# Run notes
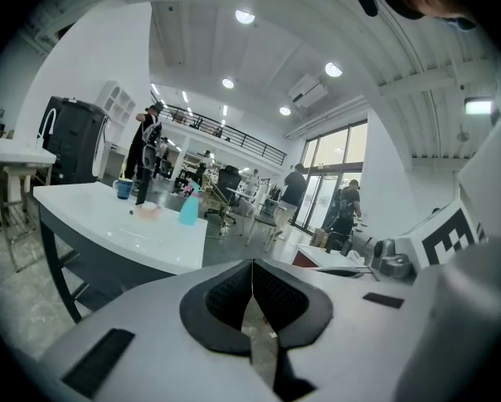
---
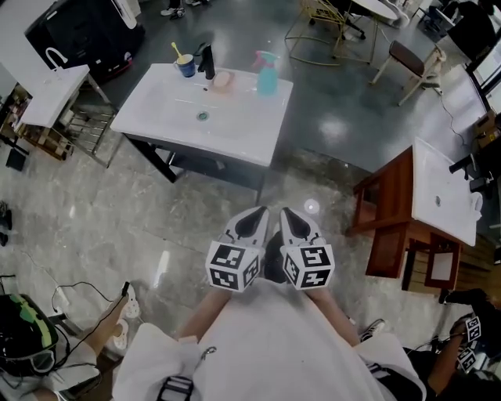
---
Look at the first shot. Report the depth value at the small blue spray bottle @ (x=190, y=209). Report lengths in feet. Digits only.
1.7
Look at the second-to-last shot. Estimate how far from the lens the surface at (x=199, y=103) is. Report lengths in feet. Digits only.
15.3
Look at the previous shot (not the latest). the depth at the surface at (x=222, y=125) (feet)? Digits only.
17.6
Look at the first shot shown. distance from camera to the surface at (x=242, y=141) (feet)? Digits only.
18.5
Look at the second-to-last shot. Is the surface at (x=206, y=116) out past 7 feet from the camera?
Yes.
